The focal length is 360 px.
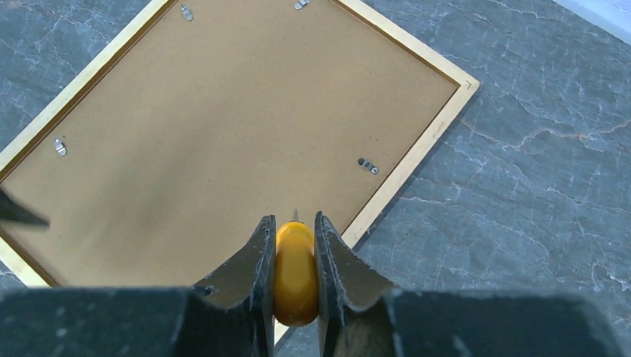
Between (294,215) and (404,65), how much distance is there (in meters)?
0.200

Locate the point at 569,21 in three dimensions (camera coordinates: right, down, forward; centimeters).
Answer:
(27.9, -17.3, 40.5)

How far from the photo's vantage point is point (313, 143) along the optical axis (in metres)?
0.372

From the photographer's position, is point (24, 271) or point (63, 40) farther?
point (63, 40)

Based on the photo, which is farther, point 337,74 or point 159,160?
point 337,74

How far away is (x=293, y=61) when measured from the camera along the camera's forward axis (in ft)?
1.279

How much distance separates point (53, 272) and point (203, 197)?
0.162 meters

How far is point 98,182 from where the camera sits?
1.175ft

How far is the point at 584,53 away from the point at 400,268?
30.8 centimetres

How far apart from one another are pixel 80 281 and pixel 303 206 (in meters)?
0.229

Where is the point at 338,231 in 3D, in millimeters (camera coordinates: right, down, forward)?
(23, 52, 355)

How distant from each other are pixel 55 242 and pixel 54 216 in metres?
0.027

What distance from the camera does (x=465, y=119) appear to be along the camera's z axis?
380 mm

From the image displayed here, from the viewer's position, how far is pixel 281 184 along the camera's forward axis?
0.359 metres

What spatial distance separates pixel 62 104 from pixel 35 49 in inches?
3.55

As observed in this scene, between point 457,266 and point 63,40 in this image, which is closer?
point 457,266

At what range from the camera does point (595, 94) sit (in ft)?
1.270

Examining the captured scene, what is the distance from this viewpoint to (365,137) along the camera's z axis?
0.375 metres

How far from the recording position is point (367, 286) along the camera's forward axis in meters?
0.079

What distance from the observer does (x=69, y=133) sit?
37.1 cm

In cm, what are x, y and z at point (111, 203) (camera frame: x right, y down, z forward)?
(-20.5, 2.6, 35.3)
